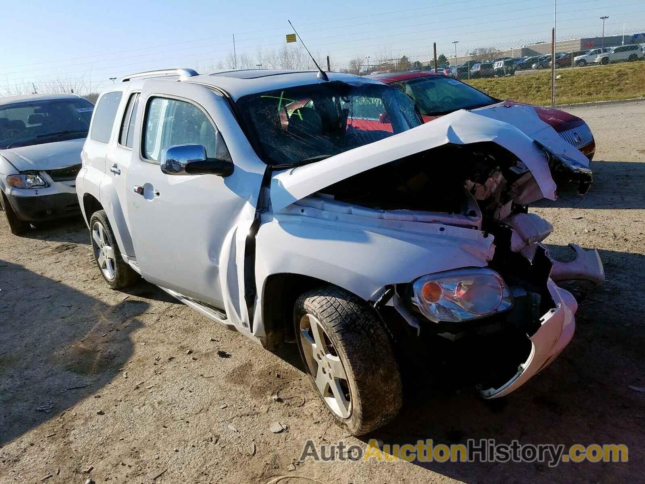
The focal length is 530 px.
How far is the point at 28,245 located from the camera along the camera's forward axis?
7391mm

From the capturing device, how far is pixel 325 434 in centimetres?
293

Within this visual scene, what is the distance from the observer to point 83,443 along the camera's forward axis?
3.07 m

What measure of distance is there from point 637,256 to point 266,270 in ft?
11.9

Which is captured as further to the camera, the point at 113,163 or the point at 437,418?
the point at 113,163

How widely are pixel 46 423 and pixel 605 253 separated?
15.5 feet

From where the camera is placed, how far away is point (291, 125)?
11.4 ft

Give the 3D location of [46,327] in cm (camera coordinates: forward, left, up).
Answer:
(467, 241, -75)

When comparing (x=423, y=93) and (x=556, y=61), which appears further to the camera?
(x=556, y=61)

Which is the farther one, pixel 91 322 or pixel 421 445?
pixel 91 322

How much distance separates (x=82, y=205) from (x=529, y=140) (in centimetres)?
454

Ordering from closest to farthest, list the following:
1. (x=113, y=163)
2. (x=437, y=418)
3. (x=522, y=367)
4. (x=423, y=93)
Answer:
(x=522, y=367)
(x=437, y=418)
(x=113, y=163)
(x=423, y=93)

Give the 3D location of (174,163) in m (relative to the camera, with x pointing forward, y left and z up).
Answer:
(3.15, 0.87, 0.46)

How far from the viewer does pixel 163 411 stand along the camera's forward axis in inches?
130

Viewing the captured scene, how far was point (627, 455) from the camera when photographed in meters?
2.52

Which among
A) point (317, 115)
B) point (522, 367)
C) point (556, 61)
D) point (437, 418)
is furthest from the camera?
point (556, 61)

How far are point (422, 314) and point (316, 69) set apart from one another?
2775 mm

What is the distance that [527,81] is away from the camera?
76.4 ft

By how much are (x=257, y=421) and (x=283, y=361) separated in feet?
2.14

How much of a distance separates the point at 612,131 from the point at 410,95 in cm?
583

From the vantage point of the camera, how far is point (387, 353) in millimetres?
2570

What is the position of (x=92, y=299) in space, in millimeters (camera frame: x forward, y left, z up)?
(5164, 2225, -560)

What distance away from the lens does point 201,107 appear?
354cm
